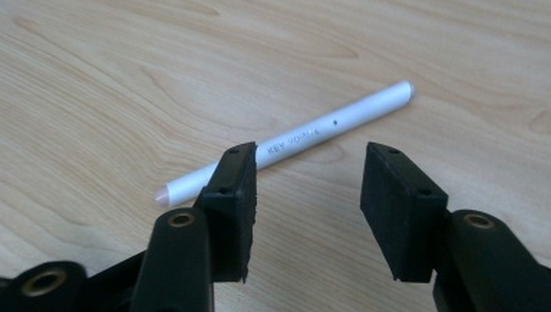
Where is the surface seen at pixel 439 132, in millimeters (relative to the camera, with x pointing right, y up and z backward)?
(88, 12, -166)

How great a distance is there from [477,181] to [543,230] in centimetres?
3.4

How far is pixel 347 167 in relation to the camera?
164mm

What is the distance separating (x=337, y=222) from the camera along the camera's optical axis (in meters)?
0.155

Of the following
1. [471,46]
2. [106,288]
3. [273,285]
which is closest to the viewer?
[106,288]

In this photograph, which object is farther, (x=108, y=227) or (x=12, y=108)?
(x=12, y=108)

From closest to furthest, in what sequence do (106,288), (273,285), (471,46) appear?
(106,288) → (273,285) → (471,46)

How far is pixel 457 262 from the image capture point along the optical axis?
6.2 cm

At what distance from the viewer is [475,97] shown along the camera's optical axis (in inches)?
6.72

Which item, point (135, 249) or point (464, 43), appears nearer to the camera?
point (135, 249)

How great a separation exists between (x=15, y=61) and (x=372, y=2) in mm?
246

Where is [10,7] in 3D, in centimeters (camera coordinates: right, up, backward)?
(-19.9, 11.1, -23.6)

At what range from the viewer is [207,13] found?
0.700 feet

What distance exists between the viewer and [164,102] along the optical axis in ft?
0.625

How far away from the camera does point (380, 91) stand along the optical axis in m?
0.166

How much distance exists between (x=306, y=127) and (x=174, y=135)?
0.254 ft

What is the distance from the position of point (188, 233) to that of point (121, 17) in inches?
8.37

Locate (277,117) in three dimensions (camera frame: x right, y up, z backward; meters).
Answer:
(0.001, 0.022, -0.179)

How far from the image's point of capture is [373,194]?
3.63 inches

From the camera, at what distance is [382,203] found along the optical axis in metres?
0.086

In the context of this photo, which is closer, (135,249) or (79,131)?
(135,249)

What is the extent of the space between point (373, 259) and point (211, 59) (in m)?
0.150
